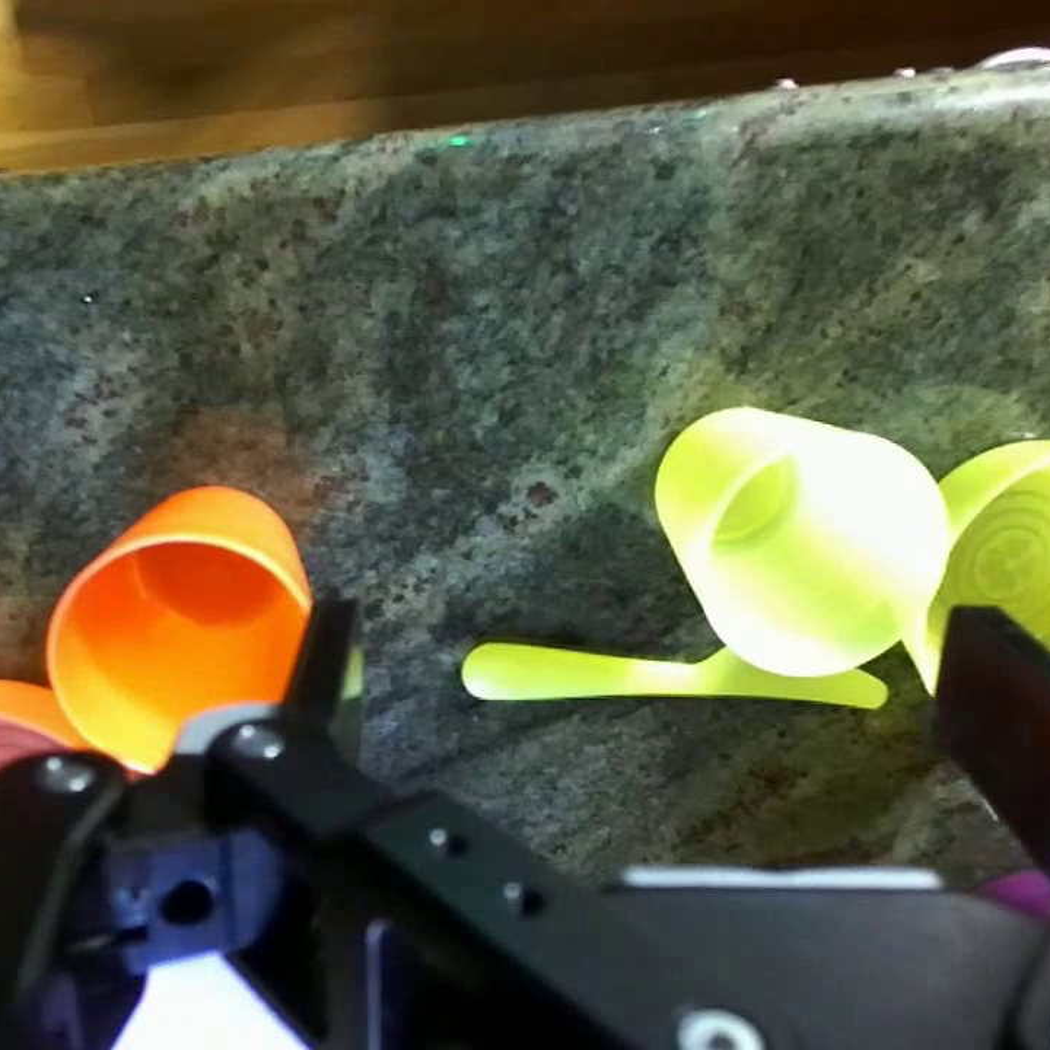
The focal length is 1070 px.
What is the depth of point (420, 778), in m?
0.425
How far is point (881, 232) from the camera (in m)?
0.376
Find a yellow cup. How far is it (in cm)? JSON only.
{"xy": [804, 519], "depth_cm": 38.5}
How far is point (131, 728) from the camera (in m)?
0.326
